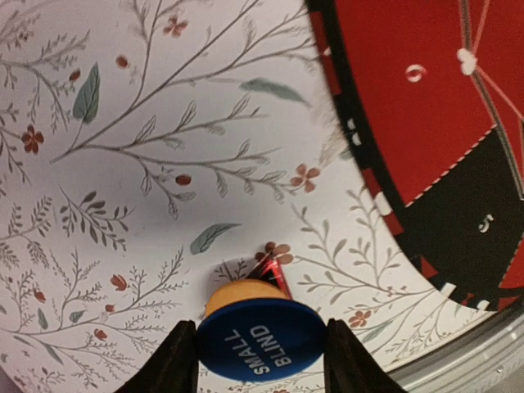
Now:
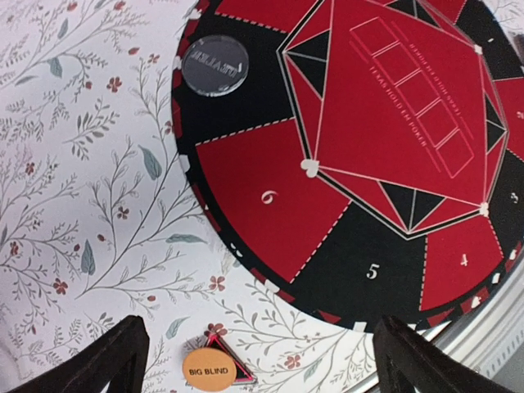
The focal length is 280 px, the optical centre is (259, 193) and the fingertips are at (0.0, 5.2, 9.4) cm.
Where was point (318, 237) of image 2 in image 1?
[454, 154]
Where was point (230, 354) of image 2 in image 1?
[285, 296]
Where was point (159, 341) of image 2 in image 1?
[175, 256]
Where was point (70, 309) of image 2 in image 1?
[41, 178]
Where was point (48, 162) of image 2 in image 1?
out of view
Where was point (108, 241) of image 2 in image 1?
[133, 69]
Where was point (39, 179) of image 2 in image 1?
out of view
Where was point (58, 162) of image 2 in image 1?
out of view
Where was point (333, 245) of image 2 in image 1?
[465, 172]
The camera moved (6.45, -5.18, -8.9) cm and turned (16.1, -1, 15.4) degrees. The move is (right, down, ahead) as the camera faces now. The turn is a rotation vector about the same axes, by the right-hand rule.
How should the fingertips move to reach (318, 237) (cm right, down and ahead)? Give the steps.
Match in image 1: (454, 154)
Lens distortion: too large to triangulate
Estimated depth ~ 23.0 cm
Right of the camera = (x - centre x) * depth / focal length = (318 - 259) * 23.0 / 280 = 4.8 cm
Down from the camera = (y - centre y) * depth / focal length = (237 - 193) * 23.0 / 280 = 3.6 cm
Offset = (right, down, depth) - fingertips = (4.8, 3.6, 23.0) - (0.0, 5.2, 9.4) = (4.8, -1.6, 13.6) cm
Between the fingers? no
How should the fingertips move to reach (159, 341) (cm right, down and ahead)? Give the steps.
Match in image 1: (175, 256)
Lens distortion: too large to triangulate
Estimated depth ~ 22.2 cm
Right of the camera ~ -9.3 cm
Down from the camera ~ 13.7 cm
Offset = (right, down, depth) - fingertips = (-9.3, 13.7, 22.2) - (0.0, 5.2, 9.4) = (-9.3, 8.5, 12.8) cm
Between the fingers? no
